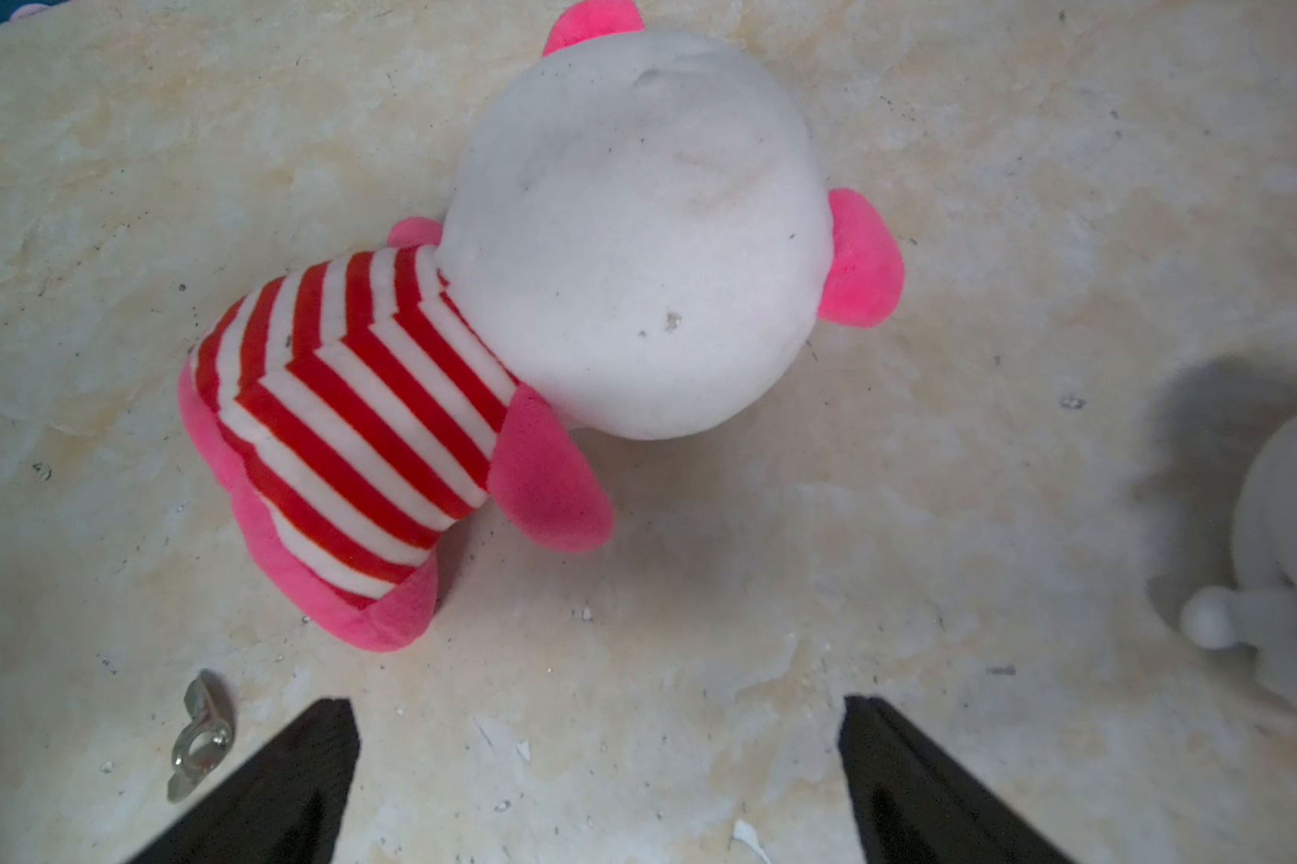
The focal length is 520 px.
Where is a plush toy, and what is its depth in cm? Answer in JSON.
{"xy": [639, 259], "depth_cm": 11.8}
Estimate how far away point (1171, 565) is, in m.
0.156
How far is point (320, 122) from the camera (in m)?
0.241
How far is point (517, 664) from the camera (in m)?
0.171
